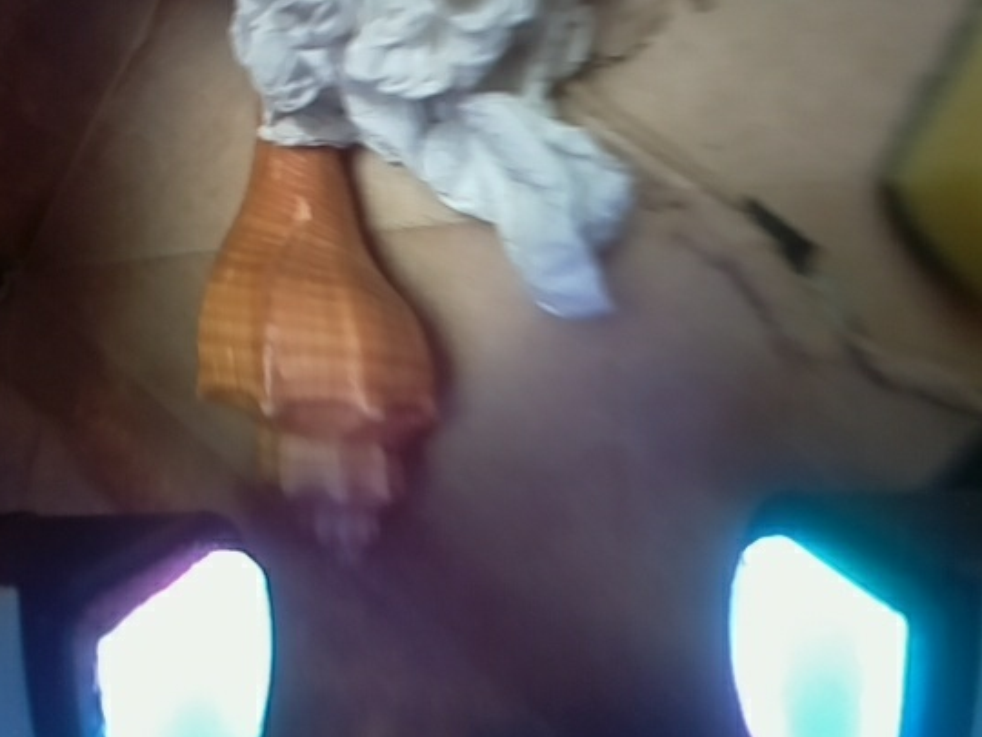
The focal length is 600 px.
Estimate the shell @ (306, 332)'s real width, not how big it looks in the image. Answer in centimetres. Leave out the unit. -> 3.0
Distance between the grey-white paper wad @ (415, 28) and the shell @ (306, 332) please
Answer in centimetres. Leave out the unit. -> 3.9
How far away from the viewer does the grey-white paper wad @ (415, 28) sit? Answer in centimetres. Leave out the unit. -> 6.5
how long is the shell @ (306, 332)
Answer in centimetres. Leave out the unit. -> 4.7
